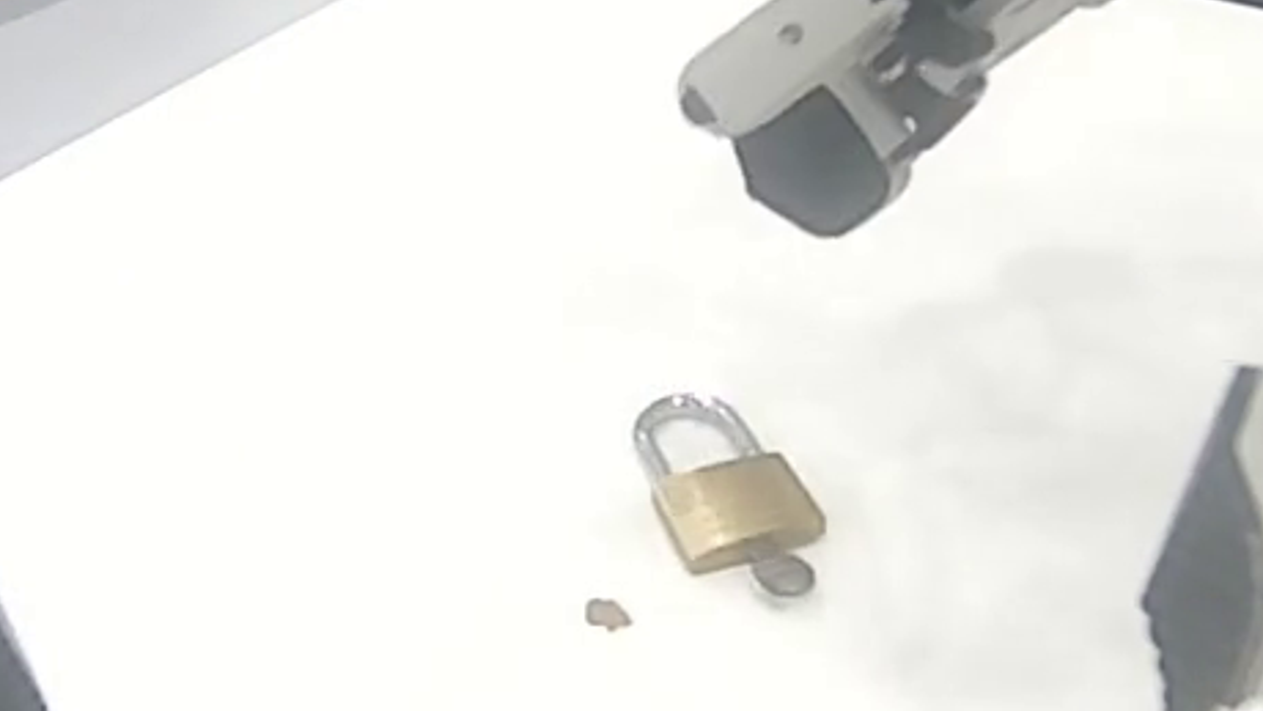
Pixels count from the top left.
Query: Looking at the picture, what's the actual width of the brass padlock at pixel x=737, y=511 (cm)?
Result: 4.5
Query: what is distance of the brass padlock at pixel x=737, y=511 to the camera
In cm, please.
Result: 40.0
